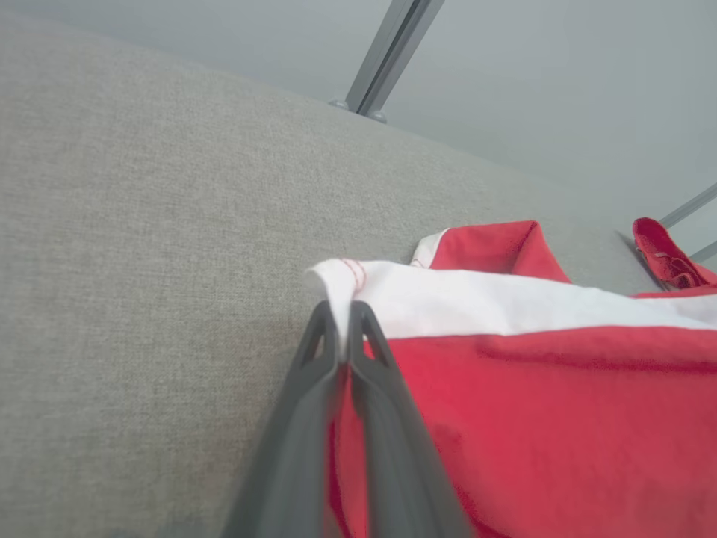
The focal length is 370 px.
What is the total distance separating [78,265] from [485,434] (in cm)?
16.9

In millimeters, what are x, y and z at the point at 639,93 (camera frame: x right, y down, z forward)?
(447, -278, 571)

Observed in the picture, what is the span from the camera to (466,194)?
0.307 m

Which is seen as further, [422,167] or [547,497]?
[422,167]

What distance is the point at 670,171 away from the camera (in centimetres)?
77.4

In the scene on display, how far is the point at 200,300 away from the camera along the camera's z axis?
0.481ft

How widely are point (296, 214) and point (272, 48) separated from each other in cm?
32.2

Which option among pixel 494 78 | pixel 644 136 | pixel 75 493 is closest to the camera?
pixel 75 493

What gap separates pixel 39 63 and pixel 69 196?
10.8cm

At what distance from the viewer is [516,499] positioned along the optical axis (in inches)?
5.43

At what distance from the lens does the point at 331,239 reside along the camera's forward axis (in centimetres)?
20.0

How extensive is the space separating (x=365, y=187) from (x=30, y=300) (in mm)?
184

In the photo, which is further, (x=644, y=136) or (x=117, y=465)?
(x=644, y=136)

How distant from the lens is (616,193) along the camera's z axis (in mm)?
807

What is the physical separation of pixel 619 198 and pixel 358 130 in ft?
2.578

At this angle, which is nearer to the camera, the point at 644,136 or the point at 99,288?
the point at 99,288

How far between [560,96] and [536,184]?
9.51 inches

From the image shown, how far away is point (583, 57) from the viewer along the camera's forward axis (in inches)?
19.45

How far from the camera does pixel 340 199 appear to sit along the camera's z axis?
225 millimetres

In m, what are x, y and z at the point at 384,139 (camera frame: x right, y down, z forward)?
(0.022, -0.110, 0.309)

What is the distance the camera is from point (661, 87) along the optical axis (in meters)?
0.566

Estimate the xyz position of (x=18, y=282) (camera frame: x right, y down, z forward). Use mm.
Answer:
(-118, 5, 121)

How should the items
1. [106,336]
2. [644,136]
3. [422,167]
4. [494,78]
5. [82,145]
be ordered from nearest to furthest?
1. [106,336]
2. [82,145]
3. [422,167]
4. [494,78]
5. [644,136]
